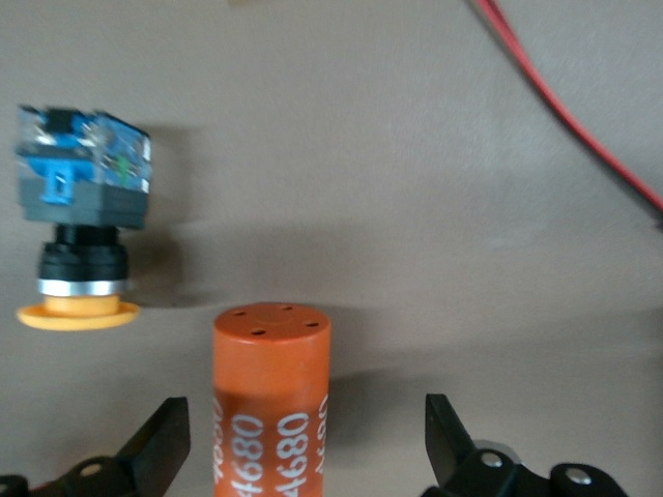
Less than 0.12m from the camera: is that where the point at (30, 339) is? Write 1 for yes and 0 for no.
0
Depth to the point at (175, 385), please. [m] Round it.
Approximately 0.18m.
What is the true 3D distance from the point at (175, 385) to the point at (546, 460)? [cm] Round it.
It comes to 17cm.
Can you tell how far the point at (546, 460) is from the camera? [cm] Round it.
About 18cm from the camera.
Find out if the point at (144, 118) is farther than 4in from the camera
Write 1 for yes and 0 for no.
1
